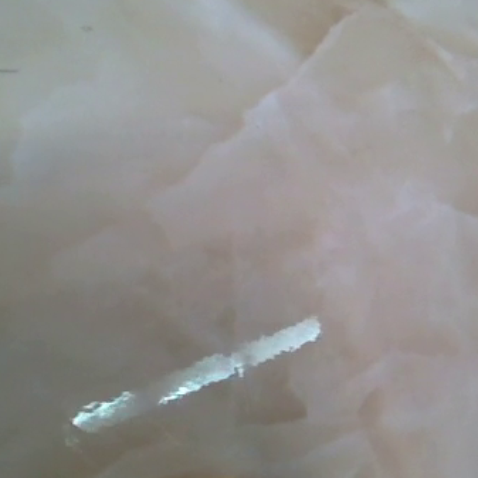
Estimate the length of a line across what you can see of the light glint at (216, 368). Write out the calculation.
True size ≈ 4.9 cm
Endpoints: (72, 424), (321, 329)
Size in the image = √((321 − 72)² + (424 − 329)²) = 267 px
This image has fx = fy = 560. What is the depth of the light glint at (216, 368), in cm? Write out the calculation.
Distance from the camera = focal length × true size / size in the image = 560 × 4.9 / 267 = 10.3 cm
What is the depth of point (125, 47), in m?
0.099
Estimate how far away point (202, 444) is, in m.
0.096
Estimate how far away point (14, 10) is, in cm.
9.1
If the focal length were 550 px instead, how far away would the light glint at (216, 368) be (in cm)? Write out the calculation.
Distance from the camera = focal length × true size / size in the image = 550 × 4.9 / 267 = 10.1 cm
